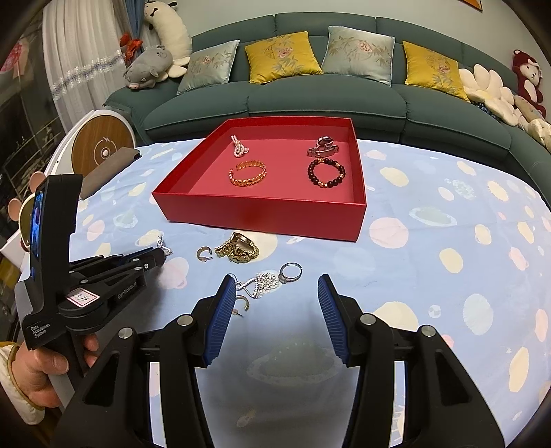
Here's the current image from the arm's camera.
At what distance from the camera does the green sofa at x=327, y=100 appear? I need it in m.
0.75 m.
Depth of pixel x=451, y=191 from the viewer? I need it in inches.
10 in.
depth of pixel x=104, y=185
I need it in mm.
396 mm.
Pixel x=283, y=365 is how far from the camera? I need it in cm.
14 cm.
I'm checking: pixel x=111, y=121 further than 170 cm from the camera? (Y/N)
N.
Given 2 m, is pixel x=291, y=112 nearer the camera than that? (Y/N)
Y.
